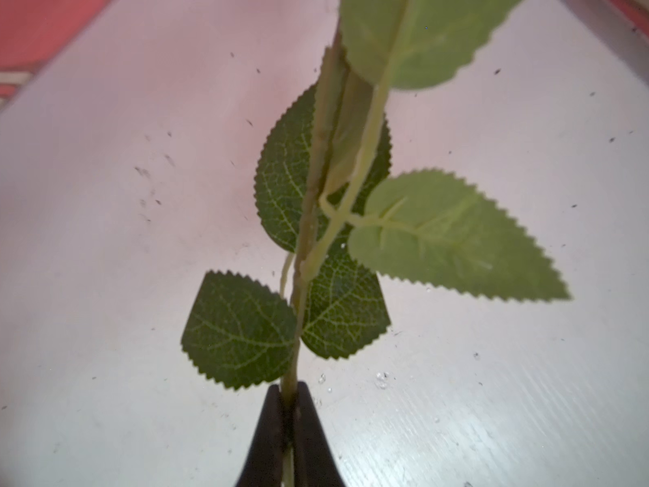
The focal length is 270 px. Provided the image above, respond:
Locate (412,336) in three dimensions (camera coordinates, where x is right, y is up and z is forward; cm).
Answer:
(5.4, -5.5, 18.5)

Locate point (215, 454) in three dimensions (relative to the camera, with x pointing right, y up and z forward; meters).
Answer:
(-0.079, -0.142, 0.187)

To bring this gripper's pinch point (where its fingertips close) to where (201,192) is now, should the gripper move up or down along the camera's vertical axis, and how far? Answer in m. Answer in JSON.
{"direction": "up", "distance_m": 0.088}

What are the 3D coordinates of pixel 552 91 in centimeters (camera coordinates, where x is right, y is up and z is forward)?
(13.7, 8.8, 19.1)

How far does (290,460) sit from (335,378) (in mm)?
116

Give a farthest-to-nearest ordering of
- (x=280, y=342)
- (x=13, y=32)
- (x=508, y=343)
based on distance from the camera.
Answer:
(x=13, y=32)
(x=508, y=343)
(x=280, y=342)

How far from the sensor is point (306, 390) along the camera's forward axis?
0.291 feet

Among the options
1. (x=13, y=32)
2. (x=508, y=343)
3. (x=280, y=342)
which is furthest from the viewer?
(x=13, y=32)

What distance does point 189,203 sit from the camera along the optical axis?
0.202 meters

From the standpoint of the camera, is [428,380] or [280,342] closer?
[280,342]

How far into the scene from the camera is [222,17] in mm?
213

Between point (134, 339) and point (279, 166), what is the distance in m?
0.200

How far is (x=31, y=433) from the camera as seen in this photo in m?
0.197

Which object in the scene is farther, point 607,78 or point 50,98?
point 50,98

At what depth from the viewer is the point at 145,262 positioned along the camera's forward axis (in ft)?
0.660

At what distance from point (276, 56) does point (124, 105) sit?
139 mm

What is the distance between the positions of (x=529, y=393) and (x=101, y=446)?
0.993ft

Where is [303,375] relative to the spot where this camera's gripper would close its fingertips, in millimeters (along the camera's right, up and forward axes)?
(0, -34, 93)

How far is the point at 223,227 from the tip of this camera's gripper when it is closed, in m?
0.137

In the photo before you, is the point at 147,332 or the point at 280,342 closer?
the point at 280,342

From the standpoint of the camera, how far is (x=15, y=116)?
22.5 centimetres

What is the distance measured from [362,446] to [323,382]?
43 mm

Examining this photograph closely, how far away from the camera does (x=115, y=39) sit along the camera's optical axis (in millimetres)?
221

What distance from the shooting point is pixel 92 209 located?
0.685 feet

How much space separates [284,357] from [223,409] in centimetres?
15.2

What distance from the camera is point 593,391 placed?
0.177m

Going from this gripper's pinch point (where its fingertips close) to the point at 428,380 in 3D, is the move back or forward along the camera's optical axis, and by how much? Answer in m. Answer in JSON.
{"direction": "forward", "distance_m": 0.089}
